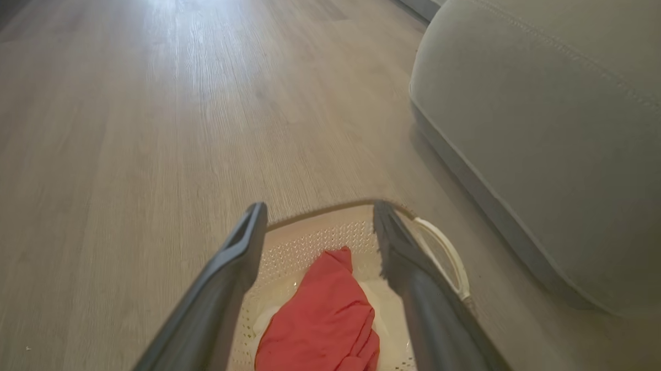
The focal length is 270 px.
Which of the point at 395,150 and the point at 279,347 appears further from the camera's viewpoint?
the point at 395,150

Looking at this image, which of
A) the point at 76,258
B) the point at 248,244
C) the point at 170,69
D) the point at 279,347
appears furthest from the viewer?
the point at 170,69

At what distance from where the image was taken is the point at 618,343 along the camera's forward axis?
42.0cm

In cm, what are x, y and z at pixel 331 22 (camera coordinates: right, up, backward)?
(0.3, 68.8, -110.8)

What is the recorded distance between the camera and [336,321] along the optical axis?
1.277 ft

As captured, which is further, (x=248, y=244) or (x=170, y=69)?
(x=170, y=69)

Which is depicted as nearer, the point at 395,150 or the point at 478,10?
the point at 478,10

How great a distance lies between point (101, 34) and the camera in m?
1.00

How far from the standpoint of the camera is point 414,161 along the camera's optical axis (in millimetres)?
646

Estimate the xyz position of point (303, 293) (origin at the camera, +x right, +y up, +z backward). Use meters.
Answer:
(-0.042, -0.165, -0.416)

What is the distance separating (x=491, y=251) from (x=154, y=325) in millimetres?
597

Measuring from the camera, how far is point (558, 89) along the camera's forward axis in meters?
0.32

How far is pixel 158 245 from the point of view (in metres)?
0.50

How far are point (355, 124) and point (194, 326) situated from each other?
0.69 meters

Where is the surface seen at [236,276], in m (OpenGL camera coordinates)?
(-0.026, -0.026, -0.076)

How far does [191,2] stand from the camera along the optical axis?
1204 millimetres

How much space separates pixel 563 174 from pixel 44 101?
1241 millimetres

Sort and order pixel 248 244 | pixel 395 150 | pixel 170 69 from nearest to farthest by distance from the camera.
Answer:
1. pixel 248 244
2. pixel 395 150
3. pixel 170 69

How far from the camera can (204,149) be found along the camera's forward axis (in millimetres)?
648

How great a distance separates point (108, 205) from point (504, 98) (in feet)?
2.48

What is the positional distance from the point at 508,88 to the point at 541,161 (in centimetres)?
11.2

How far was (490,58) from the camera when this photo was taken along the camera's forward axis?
0.40 meters

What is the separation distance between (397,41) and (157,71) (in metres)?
0.86
